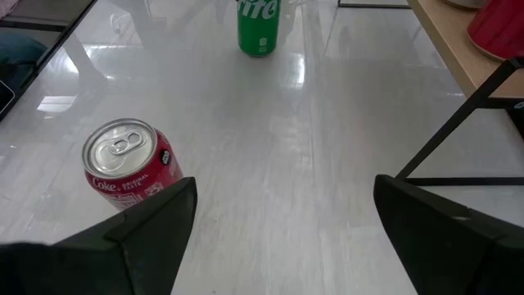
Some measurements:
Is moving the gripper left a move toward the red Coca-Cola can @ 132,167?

yes

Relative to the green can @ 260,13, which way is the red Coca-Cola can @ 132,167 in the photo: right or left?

left

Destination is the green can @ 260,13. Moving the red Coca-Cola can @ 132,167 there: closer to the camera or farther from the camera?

farther

